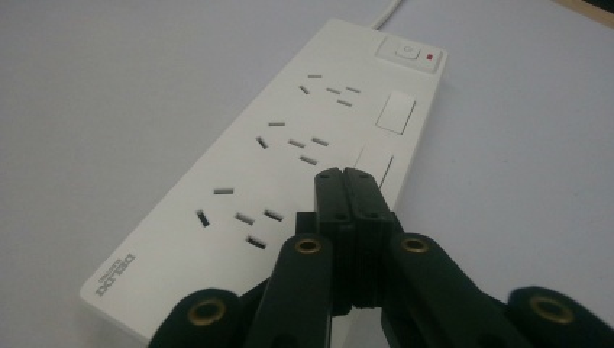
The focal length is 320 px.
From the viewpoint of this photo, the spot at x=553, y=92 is 229 mm away.
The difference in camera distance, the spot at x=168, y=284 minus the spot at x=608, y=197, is -66 mm.
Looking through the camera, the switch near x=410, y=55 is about 198 mm away.
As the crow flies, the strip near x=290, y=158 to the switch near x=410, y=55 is 113 mm.
